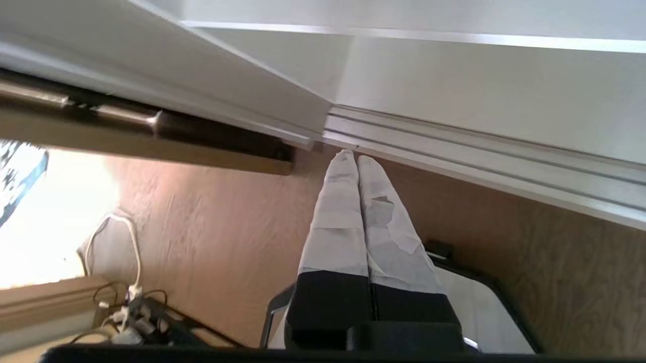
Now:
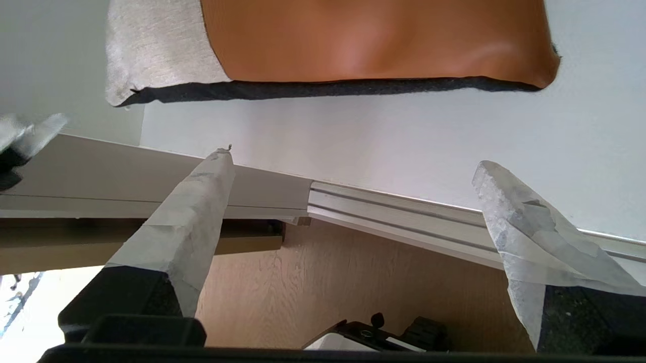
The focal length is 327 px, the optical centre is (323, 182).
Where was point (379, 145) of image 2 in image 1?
out of view
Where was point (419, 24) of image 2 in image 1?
out of view
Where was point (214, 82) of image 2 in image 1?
out of view
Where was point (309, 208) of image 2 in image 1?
[325, 133]
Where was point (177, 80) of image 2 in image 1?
out of view
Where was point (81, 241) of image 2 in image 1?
[106, 126]
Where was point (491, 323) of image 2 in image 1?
[496, 247]
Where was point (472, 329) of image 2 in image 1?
[477, 253]
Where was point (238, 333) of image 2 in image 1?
[237, 257]
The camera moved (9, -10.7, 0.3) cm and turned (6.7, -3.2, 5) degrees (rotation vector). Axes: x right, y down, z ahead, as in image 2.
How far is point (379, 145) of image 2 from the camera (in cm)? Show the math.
Match in image 1: out of view, so can't triangulate
Depth by eye ~ 25.6 cm
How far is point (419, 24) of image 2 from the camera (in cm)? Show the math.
Match in image 1: out of view, so can't triangulate
Depth by eye ~ 15.9 cm
